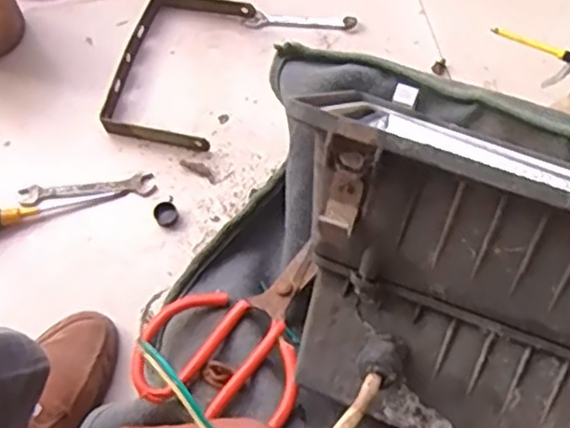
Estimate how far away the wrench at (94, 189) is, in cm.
83.5
